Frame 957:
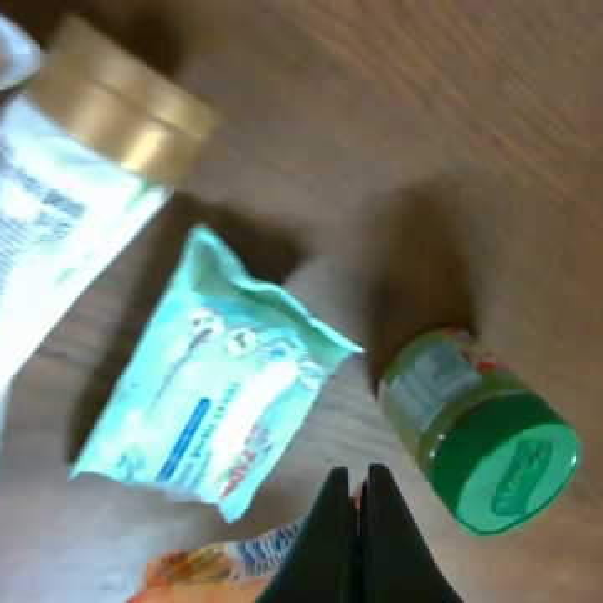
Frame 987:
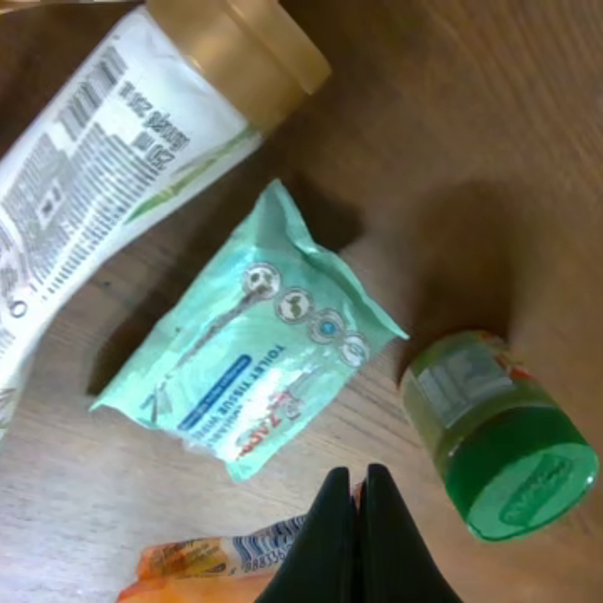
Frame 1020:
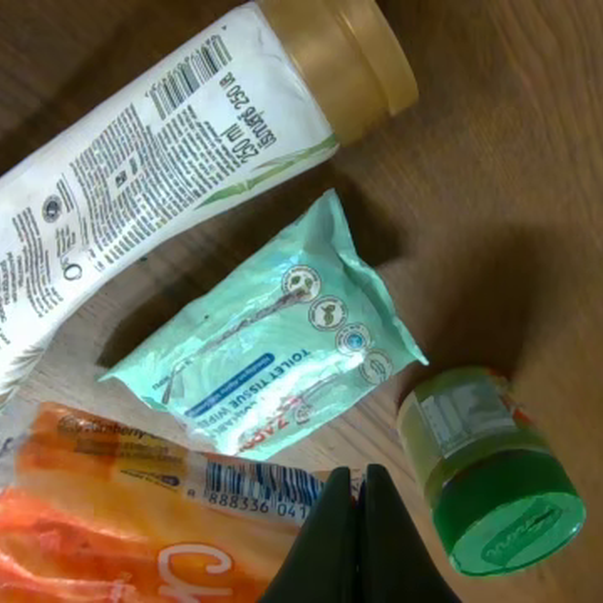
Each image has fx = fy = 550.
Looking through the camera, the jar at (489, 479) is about 235 mm away.
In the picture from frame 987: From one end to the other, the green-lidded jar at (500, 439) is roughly 103 mm.
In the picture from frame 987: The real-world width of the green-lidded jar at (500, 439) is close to 61 mm.
